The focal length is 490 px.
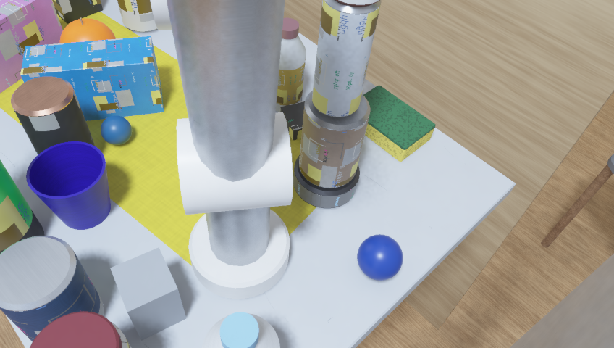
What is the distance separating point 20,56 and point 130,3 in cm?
18.3

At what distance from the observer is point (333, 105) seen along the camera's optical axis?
0.515 metres

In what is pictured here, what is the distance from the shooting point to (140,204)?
61.7 cm

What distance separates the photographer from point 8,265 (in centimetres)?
43.5

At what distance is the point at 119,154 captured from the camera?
665mm

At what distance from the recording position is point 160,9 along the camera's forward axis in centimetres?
37.4

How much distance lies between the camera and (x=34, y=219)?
21.83 inches

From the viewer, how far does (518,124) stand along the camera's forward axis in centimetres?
91.8

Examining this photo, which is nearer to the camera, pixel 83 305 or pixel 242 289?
pixel 83 305

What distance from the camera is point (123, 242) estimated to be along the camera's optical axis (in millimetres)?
582

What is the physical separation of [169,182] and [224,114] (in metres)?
0.344

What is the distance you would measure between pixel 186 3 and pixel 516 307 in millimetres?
1603

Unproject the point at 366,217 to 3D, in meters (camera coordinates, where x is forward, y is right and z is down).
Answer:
(0.630, 0.076, 0.055)

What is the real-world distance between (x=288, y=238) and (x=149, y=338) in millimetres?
180

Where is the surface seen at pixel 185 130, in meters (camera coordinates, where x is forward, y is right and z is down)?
(0.414, -0.102, -0.036)

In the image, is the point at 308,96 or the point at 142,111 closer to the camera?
the point at 308,96

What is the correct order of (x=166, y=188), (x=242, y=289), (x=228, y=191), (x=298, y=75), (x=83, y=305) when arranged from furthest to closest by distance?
(x=298, y=75) → (x=166, y=188) → (x=242, y=289) → (x=83, y=305) → (x=228, y=191)
